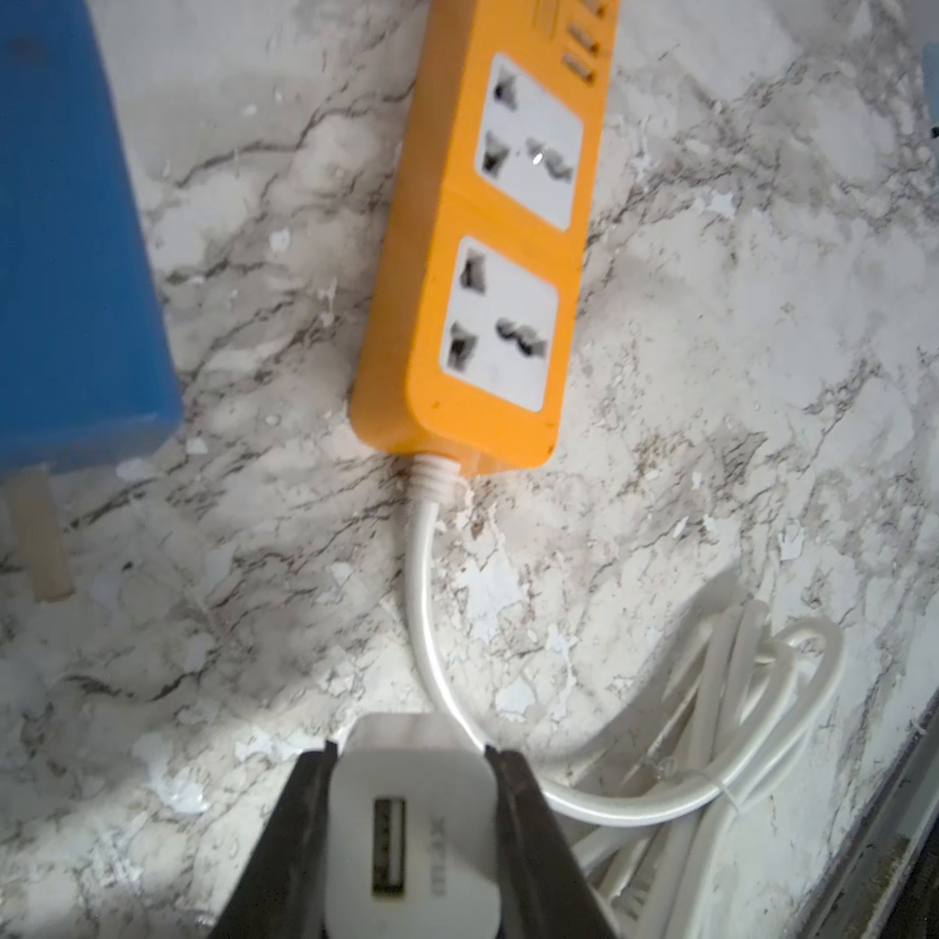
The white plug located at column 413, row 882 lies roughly 2.2 centimeters from the fingertips.
